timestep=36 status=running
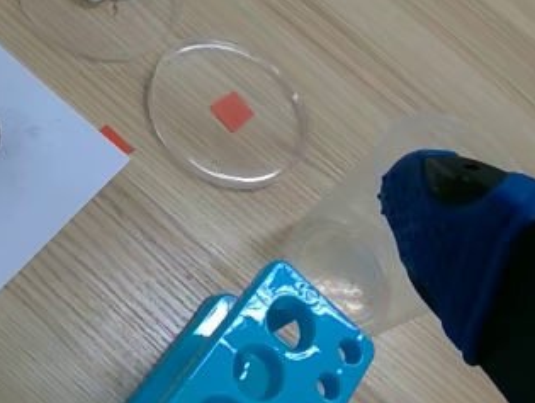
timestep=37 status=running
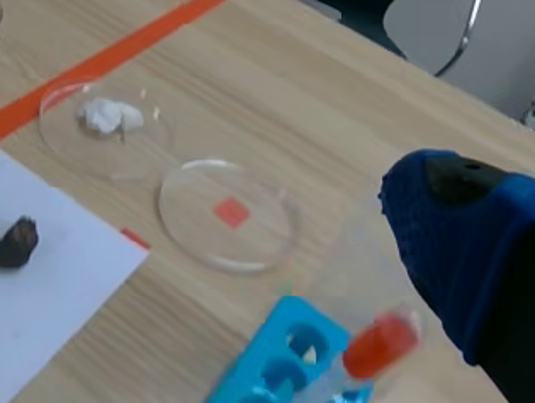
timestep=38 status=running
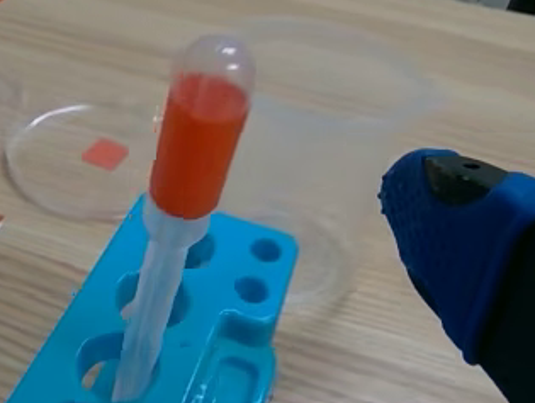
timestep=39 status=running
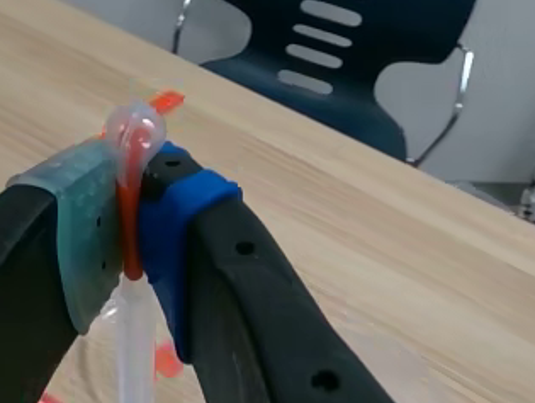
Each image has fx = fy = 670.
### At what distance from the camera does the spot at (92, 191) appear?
~10.8 cm

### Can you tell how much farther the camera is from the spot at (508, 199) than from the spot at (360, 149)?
~135.4 cm

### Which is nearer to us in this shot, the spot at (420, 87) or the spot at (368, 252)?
The spot at (368, 252)

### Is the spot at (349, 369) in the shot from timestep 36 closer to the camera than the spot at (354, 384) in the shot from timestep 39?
No

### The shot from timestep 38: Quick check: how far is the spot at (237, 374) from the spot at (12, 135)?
~17.9 cm

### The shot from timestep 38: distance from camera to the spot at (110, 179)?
~31.4 cm

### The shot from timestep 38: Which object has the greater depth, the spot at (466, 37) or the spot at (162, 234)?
The spot at (466, 37)

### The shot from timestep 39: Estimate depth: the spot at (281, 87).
~130.4 cm

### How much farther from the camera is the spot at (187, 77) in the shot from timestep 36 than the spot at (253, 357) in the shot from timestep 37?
9.5 cm

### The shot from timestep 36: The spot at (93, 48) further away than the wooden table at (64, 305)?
Yes

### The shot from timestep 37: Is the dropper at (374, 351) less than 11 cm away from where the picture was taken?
No

